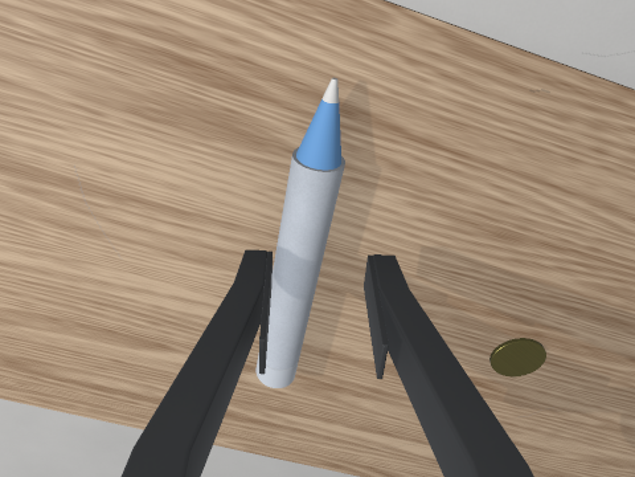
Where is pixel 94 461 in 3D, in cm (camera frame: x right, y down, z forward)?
(-12.3, 12.3, 29.0)

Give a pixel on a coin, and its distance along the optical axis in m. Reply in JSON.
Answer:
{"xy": [517, 357], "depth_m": 0.236}

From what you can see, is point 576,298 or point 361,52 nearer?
point 361,52

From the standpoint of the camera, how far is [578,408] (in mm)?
262

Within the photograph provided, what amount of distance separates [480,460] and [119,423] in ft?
0.67

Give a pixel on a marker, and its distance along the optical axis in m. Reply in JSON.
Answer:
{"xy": [303, 239], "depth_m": 0.176}

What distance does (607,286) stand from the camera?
0.706ft

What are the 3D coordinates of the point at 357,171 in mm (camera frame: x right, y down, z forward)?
(14, -23, 181)

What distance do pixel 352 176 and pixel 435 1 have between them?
0.196ft

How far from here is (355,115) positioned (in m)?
0.17

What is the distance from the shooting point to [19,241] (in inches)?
7.69

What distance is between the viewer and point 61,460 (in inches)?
11.37

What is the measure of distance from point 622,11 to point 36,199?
196 millimetres

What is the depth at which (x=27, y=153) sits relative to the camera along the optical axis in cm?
17.3

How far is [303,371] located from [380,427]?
56 millimetres

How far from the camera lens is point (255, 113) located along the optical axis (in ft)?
0.55

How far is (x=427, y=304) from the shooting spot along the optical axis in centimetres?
21.9

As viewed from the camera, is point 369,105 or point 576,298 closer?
point 369,105
